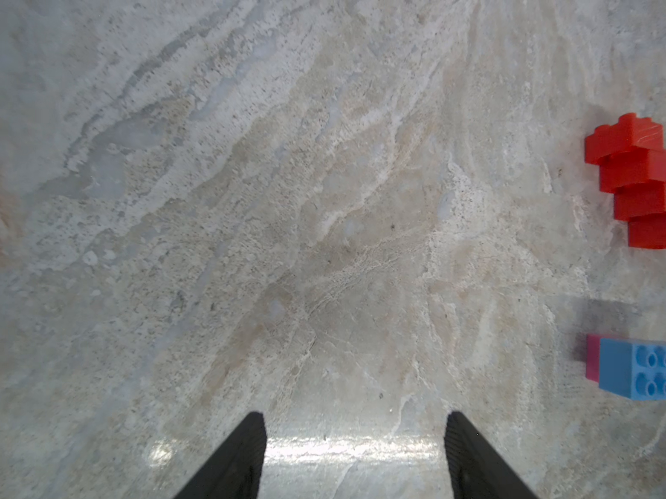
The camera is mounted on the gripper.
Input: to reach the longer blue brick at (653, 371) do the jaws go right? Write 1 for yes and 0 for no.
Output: 1
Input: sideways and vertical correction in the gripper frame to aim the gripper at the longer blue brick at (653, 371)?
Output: 0.184m right and 0.050m down
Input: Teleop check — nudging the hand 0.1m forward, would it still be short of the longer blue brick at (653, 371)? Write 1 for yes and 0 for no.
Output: 0
